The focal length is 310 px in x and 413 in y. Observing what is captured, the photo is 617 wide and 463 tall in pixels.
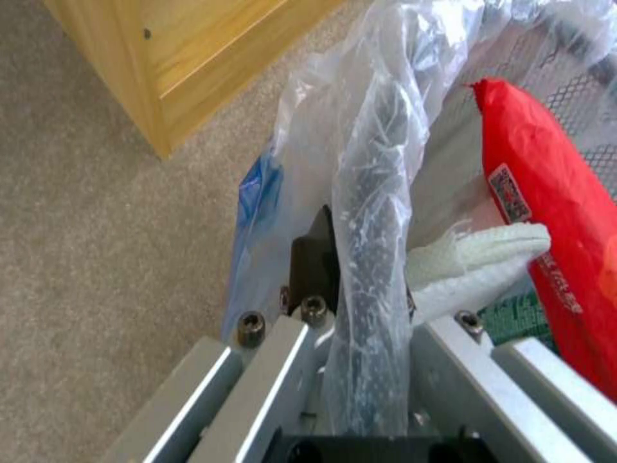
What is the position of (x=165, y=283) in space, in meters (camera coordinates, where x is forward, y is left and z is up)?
(0.410, 0.185, -0.049)

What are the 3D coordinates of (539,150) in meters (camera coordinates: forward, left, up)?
(0.138, -0.104, 0.028)

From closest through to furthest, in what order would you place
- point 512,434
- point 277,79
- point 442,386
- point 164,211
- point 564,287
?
point 512,434, point 442,386, point 564,287, point 164,211, point 277,79

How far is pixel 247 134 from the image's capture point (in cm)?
49.8

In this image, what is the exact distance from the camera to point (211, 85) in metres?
0.448

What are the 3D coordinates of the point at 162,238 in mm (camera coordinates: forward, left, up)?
(426, 195, -5)

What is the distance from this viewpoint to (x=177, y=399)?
0.240 feet

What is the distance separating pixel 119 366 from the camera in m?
0.373

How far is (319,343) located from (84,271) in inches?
16.26

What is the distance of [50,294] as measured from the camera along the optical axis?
38.0 cm

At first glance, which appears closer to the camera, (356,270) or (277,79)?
(356,270)

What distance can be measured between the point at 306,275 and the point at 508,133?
11.0cm

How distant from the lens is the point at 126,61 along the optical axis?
351 millimetres

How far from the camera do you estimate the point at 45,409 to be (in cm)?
34.7

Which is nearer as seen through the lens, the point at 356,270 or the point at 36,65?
the point at 356,270

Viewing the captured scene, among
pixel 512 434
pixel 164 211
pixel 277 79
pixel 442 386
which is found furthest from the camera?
pixel 277 79

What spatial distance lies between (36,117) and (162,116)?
7.83 inches

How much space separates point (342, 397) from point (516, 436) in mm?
45

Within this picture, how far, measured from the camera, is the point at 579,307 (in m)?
0.128

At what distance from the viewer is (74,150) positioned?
17.19 inches

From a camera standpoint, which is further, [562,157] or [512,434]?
[562,157]

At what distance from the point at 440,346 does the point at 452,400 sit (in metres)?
0.010

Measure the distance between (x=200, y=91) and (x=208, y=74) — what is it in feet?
0.072
